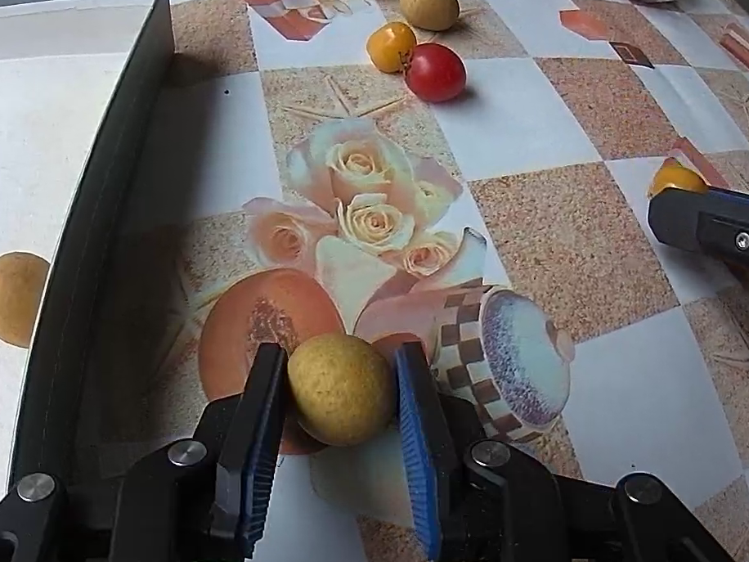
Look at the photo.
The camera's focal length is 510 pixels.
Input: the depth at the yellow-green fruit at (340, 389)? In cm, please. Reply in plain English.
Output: Close to 10.3 centimetres.
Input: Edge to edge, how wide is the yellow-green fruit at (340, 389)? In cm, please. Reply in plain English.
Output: I'd say 2.2 centimetres.
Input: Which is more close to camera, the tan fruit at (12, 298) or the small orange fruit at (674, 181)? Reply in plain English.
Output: The closer one is the tan fruit.
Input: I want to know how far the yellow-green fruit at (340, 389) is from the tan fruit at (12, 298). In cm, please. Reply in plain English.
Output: Estimated: 8.5 centimetres.
